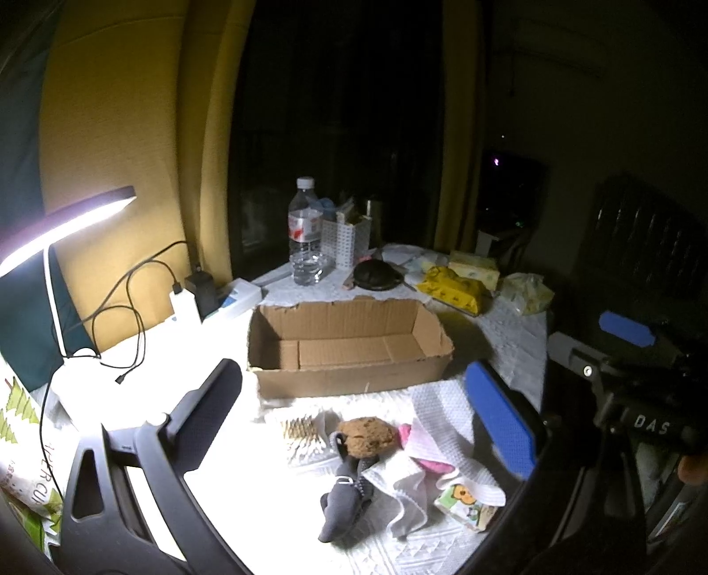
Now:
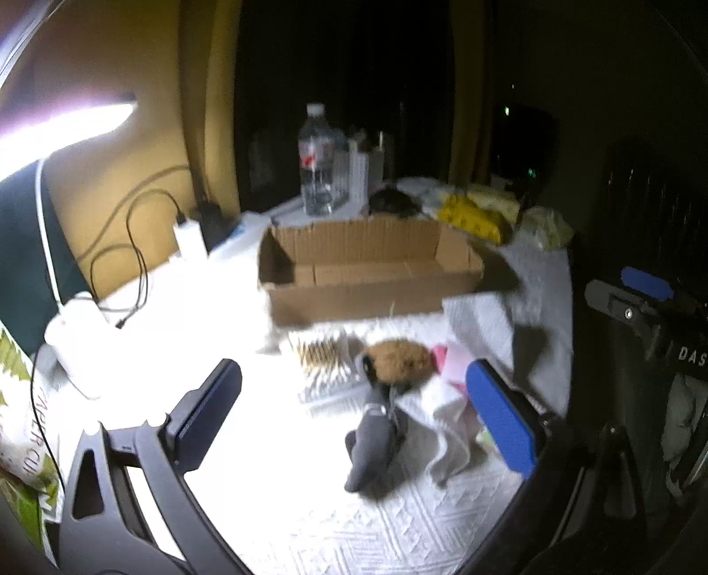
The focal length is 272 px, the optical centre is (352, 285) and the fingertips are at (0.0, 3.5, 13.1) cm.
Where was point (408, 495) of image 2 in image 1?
[372, 546]
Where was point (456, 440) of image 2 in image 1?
[414, 505]
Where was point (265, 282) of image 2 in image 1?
[253, 366]
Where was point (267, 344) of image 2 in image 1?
[255, 416]
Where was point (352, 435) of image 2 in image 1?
[325, 497]
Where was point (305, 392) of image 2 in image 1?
[287, 460]
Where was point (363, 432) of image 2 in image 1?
[333, 497]
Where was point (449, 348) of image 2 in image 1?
[413, 428]
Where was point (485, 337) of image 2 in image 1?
[447, 417]
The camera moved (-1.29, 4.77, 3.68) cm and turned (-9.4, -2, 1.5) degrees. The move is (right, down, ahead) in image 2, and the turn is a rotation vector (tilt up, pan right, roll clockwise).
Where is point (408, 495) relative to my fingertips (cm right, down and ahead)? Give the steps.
Same point in image 1: (372, 546)
Lens distortion: too large to triangulate
Depth ≈ 16.6 cm
Right of the camera ≈ 4.5 cm
Down from the camera ≈ 16.9 cm
From the fingertips = (right, down, depth) − fingertips = (4.5, 16.9, 16.6) − (0.0, 3.5, 13.1) = (4.5, 13.4, 3.5) cm
Between the fingers? no
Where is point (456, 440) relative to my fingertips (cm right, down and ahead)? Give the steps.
Same point in image 1: (414, 505)
Lens distortion: large, but it mostly cancels out here
With the camera's turn undone = (414, 505) rotated by (9.4, 2, -1.5) degrees = (422, 439)
Shift in x = 422 − 456 = -34 px
Pixels from centre = 422 − 352 = 70 px
Depth = (focal length × move right − pixels from centre × move ahead) / shift = (272 × (-1.29) − 70 × 3.68) / (-34) = (-350.88 − 257.6) / (-34) = -608.48 / (-34) = 17.9 cm
Right of the camera ≈ 8.3 cm
Down from the camera ≈ 12.4 cm
From the fingertips = (right, down, depth) − fingertips = (8.3, 12.4, 17.9) − (0.0, 3.5, 13.1) = (8.3, 8.9, 4.8) cm
Between the fingers? no
